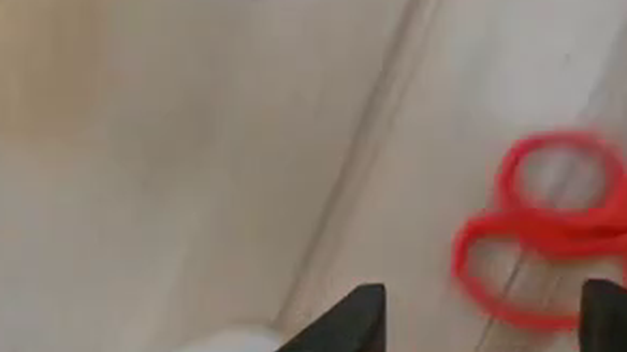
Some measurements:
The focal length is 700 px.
pixel x=359, y=149 range from camera (inches): 8
sensor-to-red scissors at x=589, y=232 distance (inches): 7
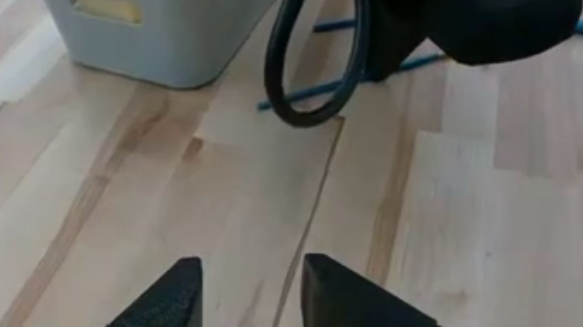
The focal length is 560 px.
pixel x=67, y=40 range from camera (inches): 15
sensor-to-pixel x=412, y=21 distance (inches): 13
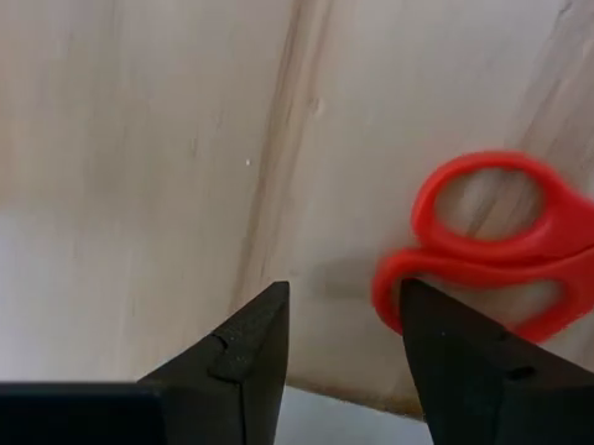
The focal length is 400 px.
the red scissors at x=535, y=266 range from camera (inches): 4
sensor-to-pixel x=430, y=408 distance (inches): 3
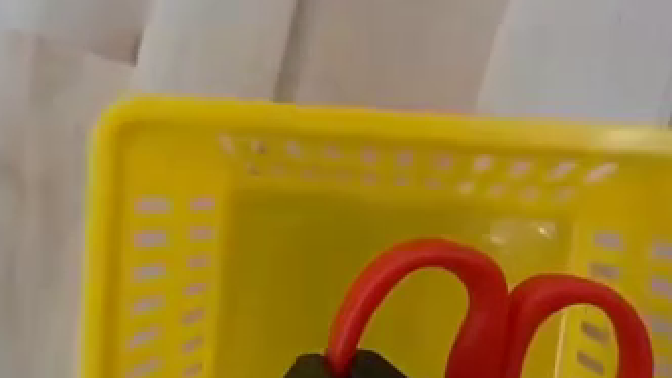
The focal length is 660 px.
the yellow basket at x=162, y=300 range from camera (inches): 6
sensor-to-pixel x=272, y=354 distance (inches): 7
